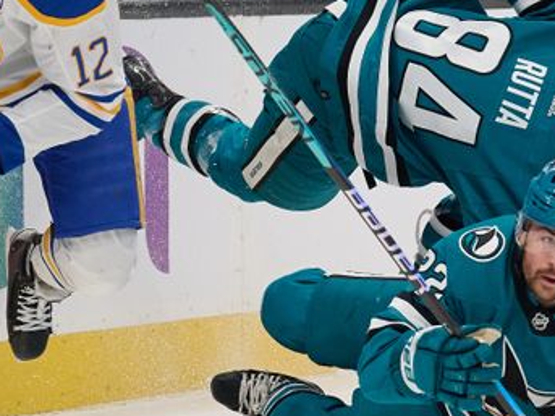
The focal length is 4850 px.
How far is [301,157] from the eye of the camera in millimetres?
9425

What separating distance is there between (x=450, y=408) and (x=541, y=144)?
2.53 feet

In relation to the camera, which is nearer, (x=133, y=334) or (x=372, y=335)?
(x=372, y=335)

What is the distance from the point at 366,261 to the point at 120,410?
4.22ft

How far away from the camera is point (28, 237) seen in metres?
9.53

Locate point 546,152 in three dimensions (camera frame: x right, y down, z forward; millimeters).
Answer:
(476, -98, 8622)

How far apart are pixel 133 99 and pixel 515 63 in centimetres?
130

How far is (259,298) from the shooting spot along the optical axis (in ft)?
36.0

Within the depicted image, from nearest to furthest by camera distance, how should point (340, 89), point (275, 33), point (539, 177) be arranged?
point (539, 177) → point (340, 89) → point (275, 33)

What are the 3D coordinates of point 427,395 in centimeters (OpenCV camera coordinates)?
(24, 30, 767)

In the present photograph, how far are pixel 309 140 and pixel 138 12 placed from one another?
53.2 inches

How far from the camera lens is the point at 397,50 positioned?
9.08 m

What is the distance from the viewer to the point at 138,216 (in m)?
9.19

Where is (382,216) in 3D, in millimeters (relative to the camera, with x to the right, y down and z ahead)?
(248, 19, 11447)

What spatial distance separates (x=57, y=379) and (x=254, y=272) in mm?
921

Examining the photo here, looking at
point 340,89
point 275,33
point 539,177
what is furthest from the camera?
point 275,33

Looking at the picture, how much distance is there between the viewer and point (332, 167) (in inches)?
355

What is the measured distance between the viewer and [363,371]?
7957 mm

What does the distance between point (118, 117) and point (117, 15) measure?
0.43 m

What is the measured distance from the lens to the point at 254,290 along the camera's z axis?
10964 millimetres

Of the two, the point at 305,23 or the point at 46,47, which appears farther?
the point at 305,23

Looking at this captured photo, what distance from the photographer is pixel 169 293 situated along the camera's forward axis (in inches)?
417
